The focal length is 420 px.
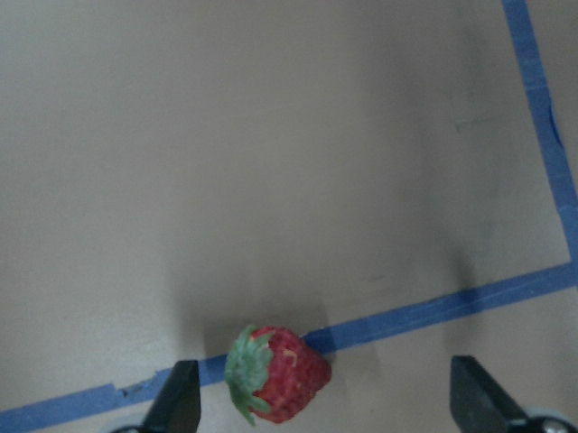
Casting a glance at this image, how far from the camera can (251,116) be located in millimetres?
162

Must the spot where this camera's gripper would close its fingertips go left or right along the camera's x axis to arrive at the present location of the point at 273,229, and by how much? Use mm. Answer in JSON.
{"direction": "left", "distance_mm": 19}

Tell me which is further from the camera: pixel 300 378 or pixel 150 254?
pixel 150 254

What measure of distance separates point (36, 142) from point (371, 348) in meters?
0.150

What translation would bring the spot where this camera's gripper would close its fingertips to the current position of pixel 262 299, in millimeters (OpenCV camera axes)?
(-23, -27, 1)

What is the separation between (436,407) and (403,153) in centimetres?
10.1

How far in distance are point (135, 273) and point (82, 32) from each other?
9.5 cm

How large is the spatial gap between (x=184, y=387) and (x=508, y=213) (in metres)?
0.137

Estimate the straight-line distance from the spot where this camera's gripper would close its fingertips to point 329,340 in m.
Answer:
0.011

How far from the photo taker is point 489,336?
0.166 metres

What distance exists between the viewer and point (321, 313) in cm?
16.3

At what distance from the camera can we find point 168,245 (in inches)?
6.28

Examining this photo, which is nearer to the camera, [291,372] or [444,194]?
[291,372]

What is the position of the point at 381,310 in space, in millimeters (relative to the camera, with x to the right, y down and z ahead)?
(36, 36, 164)

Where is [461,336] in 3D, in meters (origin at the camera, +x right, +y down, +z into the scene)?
(0.068, 0.047, 0.166)

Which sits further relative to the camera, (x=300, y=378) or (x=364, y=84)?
(x=364, y=84)

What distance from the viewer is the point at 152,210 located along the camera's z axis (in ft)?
0.523

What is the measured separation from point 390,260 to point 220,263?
6.6 cm

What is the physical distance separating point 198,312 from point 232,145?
6.5 cm

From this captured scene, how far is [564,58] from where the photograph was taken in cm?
17.1

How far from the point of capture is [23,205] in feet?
0.514

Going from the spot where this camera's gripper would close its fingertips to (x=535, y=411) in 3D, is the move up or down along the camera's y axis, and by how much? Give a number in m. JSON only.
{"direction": "down", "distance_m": 0.020}

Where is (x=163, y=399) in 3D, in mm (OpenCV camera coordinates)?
(-37, 52, 120)

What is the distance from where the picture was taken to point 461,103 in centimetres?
16.8

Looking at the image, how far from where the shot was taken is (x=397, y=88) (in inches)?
6.55
